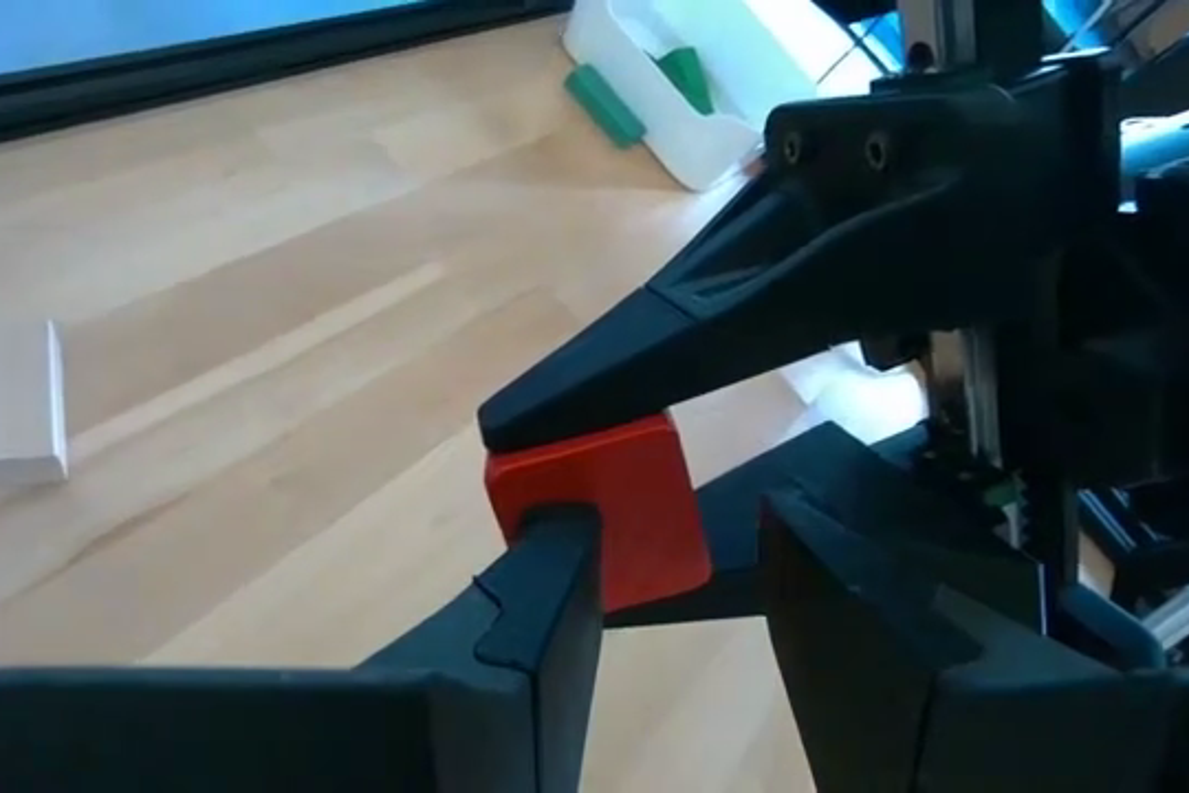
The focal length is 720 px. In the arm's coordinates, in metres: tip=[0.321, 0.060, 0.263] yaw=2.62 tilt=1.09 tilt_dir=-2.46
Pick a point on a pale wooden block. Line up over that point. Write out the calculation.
Pale wooden block: pixel (12, 439)
Spot straight below the gripper: (668, 529)
Error right in the picture ≈ -0.126 m
Error up in the picture ≈ 0.097 m
Picture right, in the arm's axes = (cos(yaw), sin(yaw)) = (cos(2.62), sin(2.62)) = (-0.867, 0.498)
Picture up, in the arm's axes = (-sin(yaw), cos(yaw)) = (-0.498, -0.867)
Move = error right × picture right + error up × picture up = -0.126 × (-0.867, 0.498) + 0.097 × (-0.498, -0.867) = (0.061, -0.147) m
Goal = tip + move = (0.321, 0.060) + (0.061, -0.147) = (0.382, -0.087) m
Distance to move = √(0.061² + (-0.147)²) = 0.159 m
Lined up already (within 0.02 m)? 0.159 ≥ 0.02, so no
